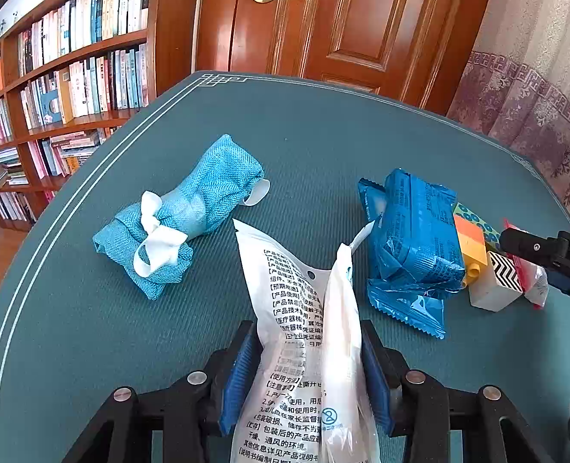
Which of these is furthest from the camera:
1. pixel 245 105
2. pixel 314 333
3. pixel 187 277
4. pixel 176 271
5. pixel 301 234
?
pixel 245 105

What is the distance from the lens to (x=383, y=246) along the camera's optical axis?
0.388ft

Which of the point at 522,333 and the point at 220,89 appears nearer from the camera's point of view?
the point at 522,333

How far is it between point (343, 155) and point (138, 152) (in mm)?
204

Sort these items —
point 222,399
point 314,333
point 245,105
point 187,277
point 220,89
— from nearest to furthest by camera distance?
point 222,399 < point 314,333 < point 187,277 < point 245,105 < point 220,89

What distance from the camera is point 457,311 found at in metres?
0.143

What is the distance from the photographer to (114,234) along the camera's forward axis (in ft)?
0.372

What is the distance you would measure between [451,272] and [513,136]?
0.581 metres

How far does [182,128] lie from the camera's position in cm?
26.1

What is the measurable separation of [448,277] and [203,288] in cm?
12.8

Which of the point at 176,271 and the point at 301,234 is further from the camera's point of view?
the point at 301,234

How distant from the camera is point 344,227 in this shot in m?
0.183

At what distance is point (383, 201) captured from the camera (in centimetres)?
16.9

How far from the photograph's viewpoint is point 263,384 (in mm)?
77

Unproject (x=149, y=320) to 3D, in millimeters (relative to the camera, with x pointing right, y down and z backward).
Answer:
(-73, 45, -122)

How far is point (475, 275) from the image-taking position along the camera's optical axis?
140 mm

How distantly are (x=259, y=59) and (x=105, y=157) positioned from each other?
66.4cm

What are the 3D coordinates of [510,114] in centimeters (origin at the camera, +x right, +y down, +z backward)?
(47.2, -27.2, -37.4)

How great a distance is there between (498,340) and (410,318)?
0.084m

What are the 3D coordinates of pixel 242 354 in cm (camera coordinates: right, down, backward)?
(-1.5, 4.2, -8.4)

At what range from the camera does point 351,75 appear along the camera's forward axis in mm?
707

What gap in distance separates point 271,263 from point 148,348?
0.259 feet

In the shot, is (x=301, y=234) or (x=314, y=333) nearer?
(x=314, y=333)
